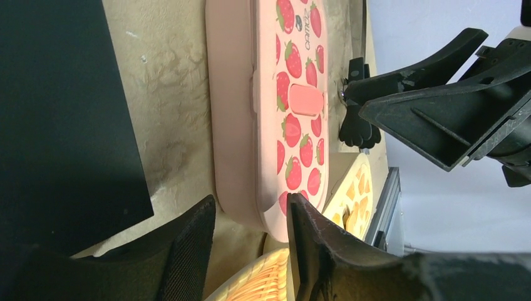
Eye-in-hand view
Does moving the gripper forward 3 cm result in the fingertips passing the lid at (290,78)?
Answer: no
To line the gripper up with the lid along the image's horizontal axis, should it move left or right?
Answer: right
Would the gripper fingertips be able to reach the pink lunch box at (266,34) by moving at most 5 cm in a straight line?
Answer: no
